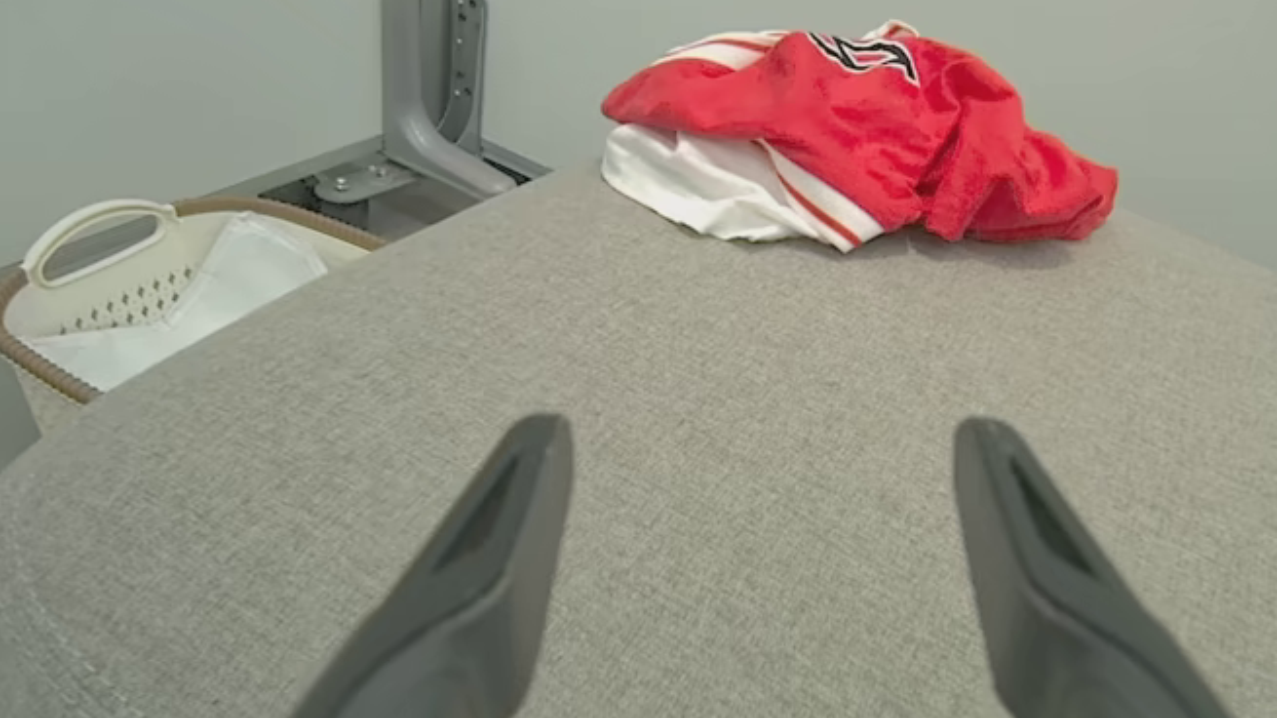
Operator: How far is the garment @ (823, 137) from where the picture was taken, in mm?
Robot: 381 millimetres
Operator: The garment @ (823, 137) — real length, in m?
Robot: 0.179 metres
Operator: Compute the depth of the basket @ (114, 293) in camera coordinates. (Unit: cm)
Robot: 67.2 centimetres
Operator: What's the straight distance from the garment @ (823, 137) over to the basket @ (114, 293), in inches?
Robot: 22.2 inches
